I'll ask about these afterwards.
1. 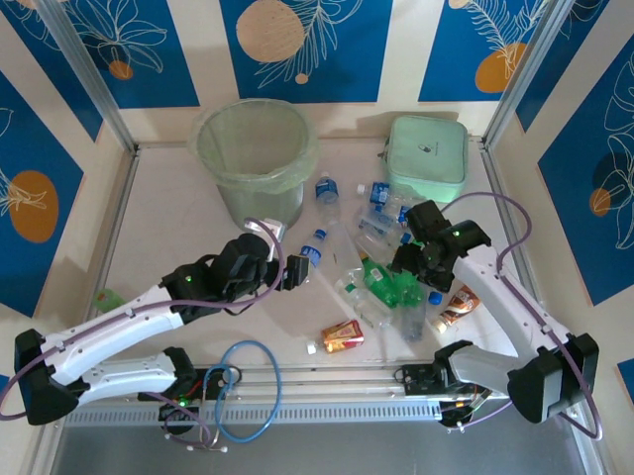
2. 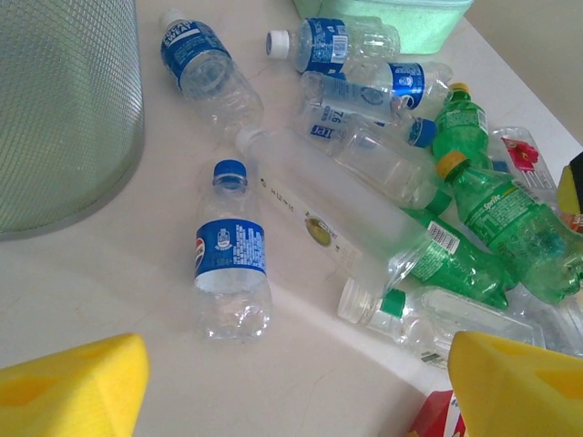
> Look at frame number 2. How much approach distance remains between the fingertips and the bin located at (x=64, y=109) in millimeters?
about 146 mm
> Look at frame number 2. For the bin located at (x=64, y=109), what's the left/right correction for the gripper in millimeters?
left by 137 mm
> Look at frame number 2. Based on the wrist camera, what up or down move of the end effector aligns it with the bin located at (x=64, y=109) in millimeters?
up by 39 mm
